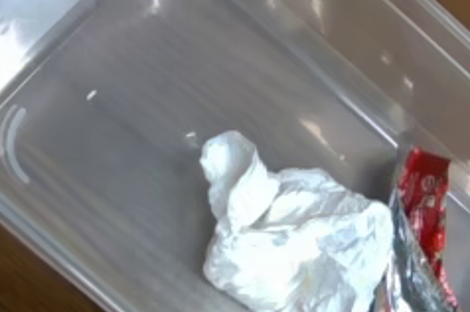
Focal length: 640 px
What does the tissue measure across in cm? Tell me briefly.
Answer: The breadth of the tissue is about 8.9 centimeters.
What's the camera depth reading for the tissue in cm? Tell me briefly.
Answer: The camera sees the tissue at a depth of 31.5 centimeters.
